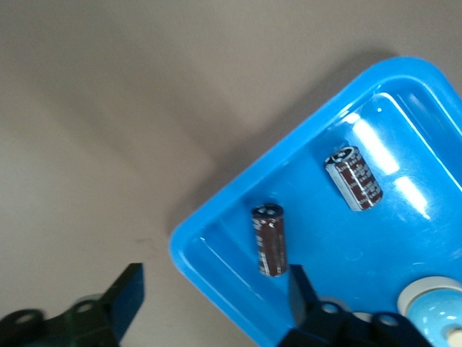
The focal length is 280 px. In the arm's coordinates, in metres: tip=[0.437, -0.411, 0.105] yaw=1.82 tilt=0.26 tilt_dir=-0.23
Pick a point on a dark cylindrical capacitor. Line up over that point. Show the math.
Dark cylindrical capacitor: pixel (347, 168)
Going straight down, the gripper lands at: (236, 205)
Error right in the picture ≈ 0.090 m
Error up in the picture ≈ 0.047 m
Picture right, in the arm's axes = (cos(yaw), sin(yaw)) = (cos(1.82), sin(1.82)) = (-0.247, 0.969)
Picture up, in the arm's axes = (-sin(yaw), cos(yaw)) = (-0.969, -0.247)
Move = error right · picture right + error up · picture up = 0.090 · (-0.247, 0.969) + 0.047 · (-0.969, -0.247) = (-0.068, 0.076) m
New position = tip + move = (0.437, -0.411) + (-0.068, 0.076) = (0.369, -0.335) m
Length of the move = √((-0.068)² + 0.076²) = 0.102 m
Lined up before moving (within 0.02 m)? 0.102 ≥ 0.02, so no
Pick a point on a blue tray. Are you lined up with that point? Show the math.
Blue tray: pixel (398, 112)
Going straight down, the gripper lands at: (236, 205)
Error right in the picture ≈ 0.134 m
Error up in the picture ≈ 0.087 m
Picture right, in the arm's axes = (cos(yaw), sin(yaw)) = (cos(1.82), sin(1.82)) = (-0.247, 0.969)
Picture up, in the arm's axes = (-sin(yaw), cos(yaw)) = (-0.969, -0.247)
Move = error right · picture right + error up · picture up = 0.134 · (-0.247, 0.969) + 0.087 · (-0.969, -0.247) = (-0.117, 0.108) m
New position = tip + move = (0.437, -0.411) + (-0.117, 0.108) = (0.320, -0.303) m
Length of the move = √((-0.117)² + 0.108²) = 0.159 m
Lined up (within 0.02 m)? 0.159 ≥ 0.02, so no
